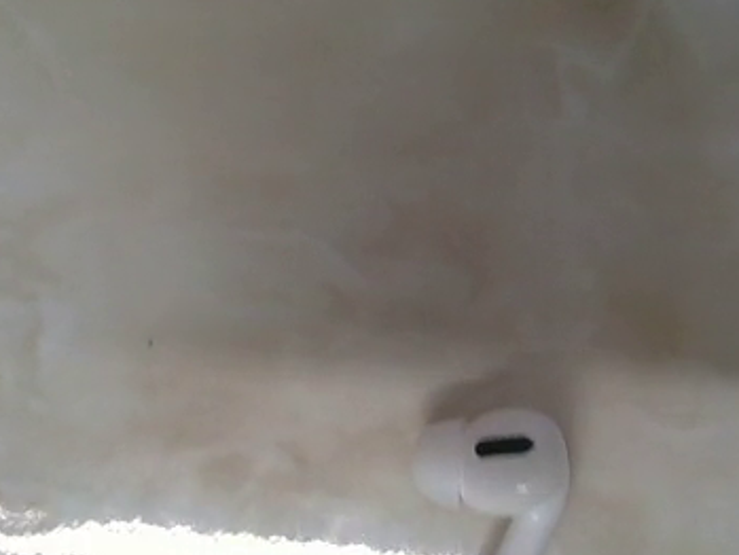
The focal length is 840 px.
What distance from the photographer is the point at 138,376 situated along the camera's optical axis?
131mm

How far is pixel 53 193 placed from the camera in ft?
0.42

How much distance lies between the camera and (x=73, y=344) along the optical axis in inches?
5.19

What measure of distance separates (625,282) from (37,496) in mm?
99

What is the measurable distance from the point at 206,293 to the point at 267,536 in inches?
1.60

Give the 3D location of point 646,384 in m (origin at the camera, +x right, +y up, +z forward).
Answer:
(0.041, -0.016, 0.121)

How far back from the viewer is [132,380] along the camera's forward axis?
132mm

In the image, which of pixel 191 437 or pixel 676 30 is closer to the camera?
pixel 676 30

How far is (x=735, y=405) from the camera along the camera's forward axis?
120 mm

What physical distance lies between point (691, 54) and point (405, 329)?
0.184ft

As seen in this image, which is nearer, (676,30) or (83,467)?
(676,30)

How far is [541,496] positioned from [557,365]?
0.02 meters

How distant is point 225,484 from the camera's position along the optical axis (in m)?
0.13

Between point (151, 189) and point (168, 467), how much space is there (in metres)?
0.04

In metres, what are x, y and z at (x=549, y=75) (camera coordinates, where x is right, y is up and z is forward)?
(0.025, 0.028, 0.115)

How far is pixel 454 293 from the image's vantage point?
0.402 ft

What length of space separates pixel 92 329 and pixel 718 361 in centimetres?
9.5

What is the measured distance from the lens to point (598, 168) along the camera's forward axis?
0.12 m

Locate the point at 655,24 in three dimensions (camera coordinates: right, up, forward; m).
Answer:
(0.039, 0.035, 0.112)

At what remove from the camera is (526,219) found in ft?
0.39
